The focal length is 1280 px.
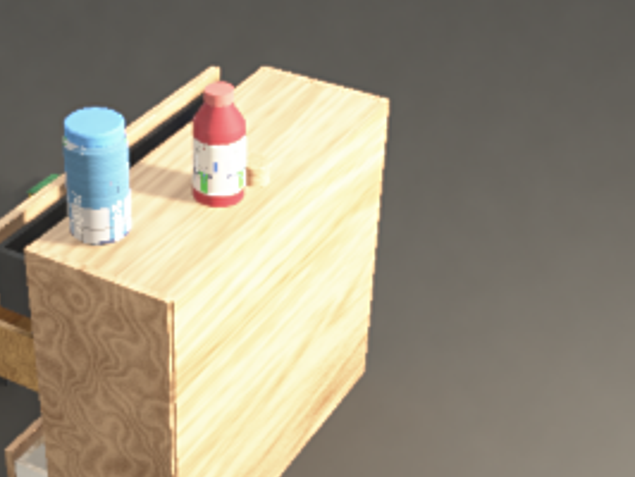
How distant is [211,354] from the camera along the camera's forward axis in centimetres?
133.5

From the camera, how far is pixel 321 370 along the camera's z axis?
65.19 inches

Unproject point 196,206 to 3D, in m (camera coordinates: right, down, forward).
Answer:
(-0.129, -0.034, 1.366)

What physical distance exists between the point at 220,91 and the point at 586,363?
798mm

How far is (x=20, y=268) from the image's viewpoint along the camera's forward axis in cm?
132.6

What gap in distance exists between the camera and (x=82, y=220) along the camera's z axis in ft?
4.183

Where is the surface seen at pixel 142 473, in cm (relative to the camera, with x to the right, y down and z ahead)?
(-19.0, 25.4, 137.0)

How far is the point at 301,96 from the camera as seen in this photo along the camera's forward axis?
1.586 metres

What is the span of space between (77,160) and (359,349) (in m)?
0.647

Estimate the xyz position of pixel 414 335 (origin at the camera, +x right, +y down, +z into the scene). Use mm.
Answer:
(141, 142, 1895)

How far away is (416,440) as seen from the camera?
1.705 metres

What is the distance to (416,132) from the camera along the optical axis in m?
2.409

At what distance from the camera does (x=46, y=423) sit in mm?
1410

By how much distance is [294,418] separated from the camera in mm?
1621
